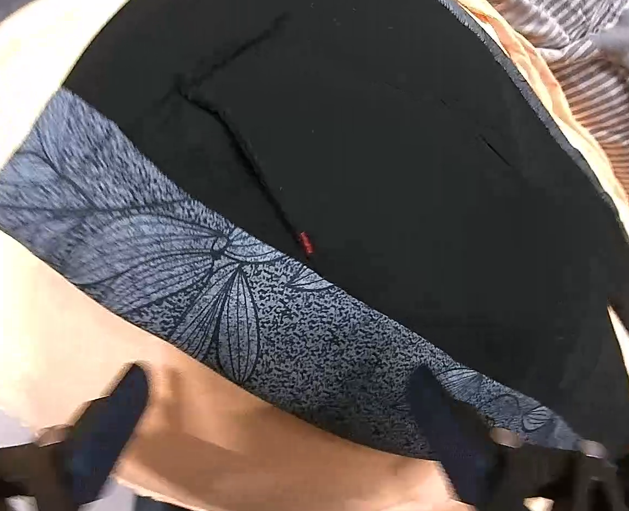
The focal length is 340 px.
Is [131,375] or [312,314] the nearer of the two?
[131,375]

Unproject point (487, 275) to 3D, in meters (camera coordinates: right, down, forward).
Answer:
(0.115, 0.012, 0.202)

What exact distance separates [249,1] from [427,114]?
0.137m

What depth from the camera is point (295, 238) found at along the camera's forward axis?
0.157 meters

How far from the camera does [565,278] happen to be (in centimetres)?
25.4

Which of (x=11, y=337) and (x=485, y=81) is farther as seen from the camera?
(x=485, y=81)

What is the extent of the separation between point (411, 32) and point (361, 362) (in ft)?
0.786

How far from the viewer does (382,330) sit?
16.8 cm

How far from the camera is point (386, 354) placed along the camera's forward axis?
0.551ft

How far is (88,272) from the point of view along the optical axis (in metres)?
0.121

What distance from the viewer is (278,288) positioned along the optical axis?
0.497ft

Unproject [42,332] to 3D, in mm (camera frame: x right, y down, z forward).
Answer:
(-120, 34, 111)

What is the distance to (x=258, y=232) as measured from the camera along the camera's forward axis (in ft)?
0.496

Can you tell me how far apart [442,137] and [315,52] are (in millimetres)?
99

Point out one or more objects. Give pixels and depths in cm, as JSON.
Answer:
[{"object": "bed", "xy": [1, 292], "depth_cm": 10.4}, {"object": "pants", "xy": [384, 128], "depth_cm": 18.6}]

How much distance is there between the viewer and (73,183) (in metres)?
0.120

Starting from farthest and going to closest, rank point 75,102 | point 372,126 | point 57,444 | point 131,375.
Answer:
point 372,126 → point 75,102 → point 131,375 → point 57,444

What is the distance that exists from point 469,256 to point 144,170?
0.189 m
